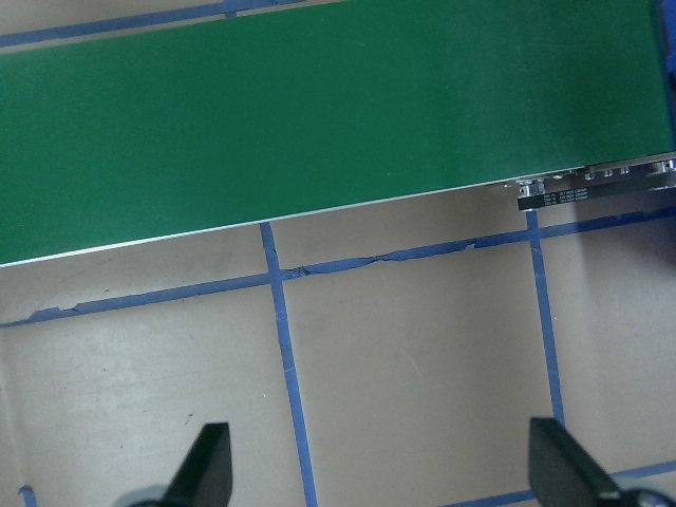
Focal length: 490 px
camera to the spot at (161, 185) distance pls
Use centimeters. 35.9
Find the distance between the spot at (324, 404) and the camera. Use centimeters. 44.8
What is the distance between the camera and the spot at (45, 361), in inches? 17.0
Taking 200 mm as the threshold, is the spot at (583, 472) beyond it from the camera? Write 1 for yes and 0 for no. 0
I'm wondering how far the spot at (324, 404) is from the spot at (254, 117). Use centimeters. 25.7
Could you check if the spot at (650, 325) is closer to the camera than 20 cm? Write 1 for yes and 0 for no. 0
